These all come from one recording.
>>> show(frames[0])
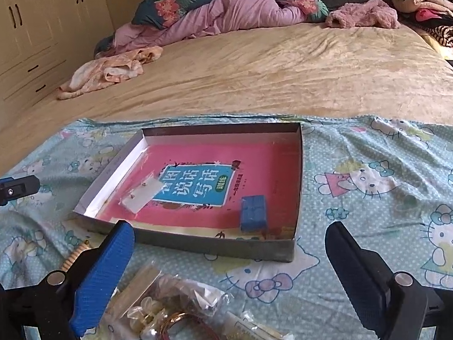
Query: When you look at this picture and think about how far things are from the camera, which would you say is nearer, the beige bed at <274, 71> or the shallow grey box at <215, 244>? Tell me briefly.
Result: The shallow grey box is nearer.
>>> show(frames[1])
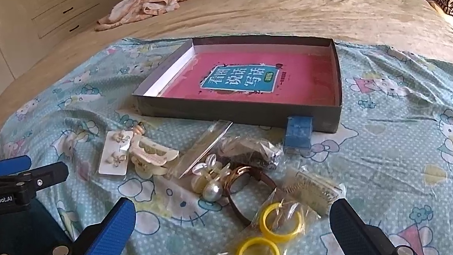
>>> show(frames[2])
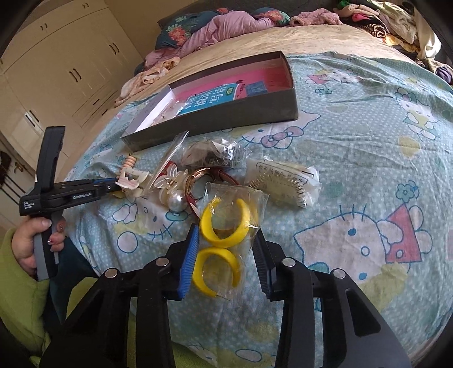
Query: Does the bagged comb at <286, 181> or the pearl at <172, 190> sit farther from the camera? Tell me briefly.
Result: The pearl is further.
